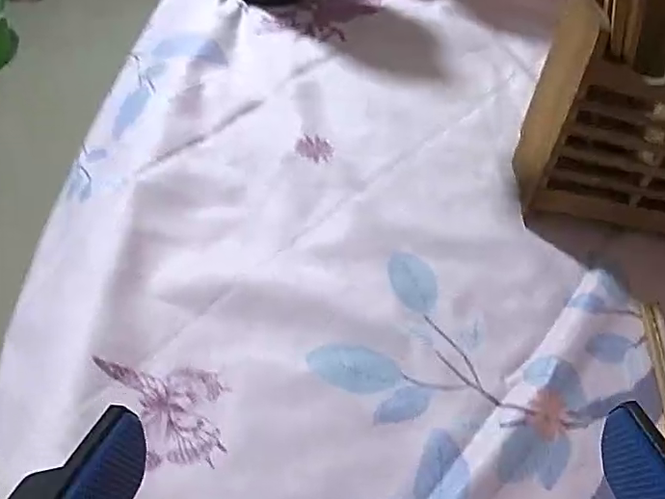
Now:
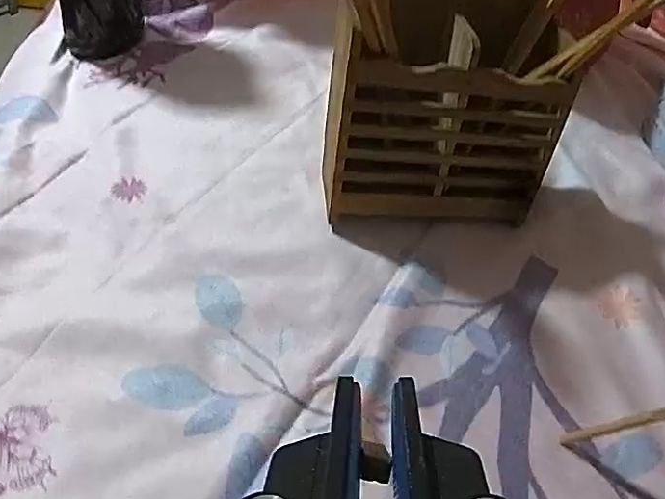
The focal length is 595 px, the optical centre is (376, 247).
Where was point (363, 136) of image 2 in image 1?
[582, 136]
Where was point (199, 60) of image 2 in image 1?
[380, 24]
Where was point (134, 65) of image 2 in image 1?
[310, 18]
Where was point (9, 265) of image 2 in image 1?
[179, 212]
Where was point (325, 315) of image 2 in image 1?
[519, 311]
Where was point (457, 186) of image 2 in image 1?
[651, 199]
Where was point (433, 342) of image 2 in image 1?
[616, 351]
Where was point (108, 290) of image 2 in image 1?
[293, 254]
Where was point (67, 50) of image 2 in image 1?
out of view
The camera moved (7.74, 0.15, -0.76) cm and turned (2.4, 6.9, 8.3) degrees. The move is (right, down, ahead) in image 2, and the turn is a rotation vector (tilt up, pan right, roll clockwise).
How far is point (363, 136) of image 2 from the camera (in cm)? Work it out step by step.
Match in image 1: (582, 136)
Lens distortion: too large to triangulate
Estimated depth ≈ 34.7 cm
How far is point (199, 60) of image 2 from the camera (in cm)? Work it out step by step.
Match in image 1: (380, 24)
Lens distortion: too large to triangulate
Estimated depth ≈ 49.9 cm
